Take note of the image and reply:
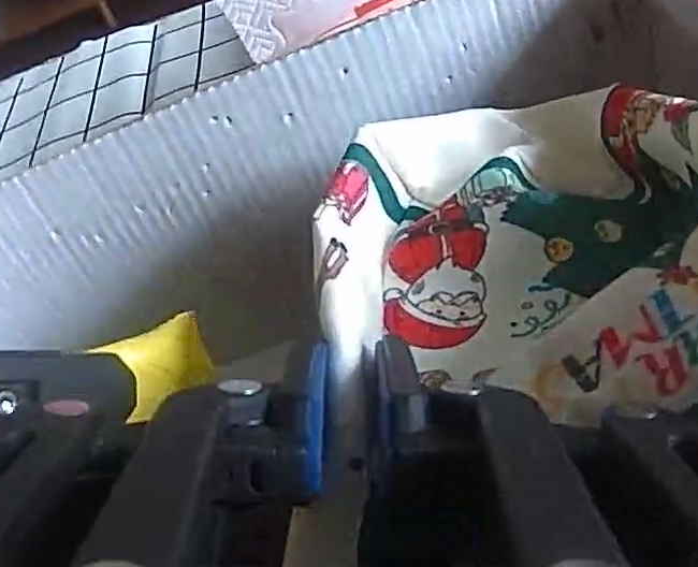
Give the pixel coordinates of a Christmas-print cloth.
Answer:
(585, 250)

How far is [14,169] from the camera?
0.451 metres

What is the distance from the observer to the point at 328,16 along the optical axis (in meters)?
0.289

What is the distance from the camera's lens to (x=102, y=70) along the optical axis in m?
0.498

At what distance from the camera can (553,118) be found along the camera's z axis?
18.6 centimetres

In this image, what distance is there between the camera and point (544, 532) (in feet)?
0.214

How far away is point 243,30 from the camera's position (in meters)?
0.295

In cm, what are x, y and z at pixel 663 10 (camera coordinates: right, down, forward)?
(9.5, -8.0, 21.7)

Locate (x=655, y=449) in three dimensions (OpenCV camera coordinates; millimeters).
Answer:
(32, 18, 79)

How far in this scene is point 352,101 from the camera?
237 mm

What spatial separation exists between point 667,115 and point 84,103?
403mm

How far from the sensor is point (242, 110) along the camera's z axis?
0.231m
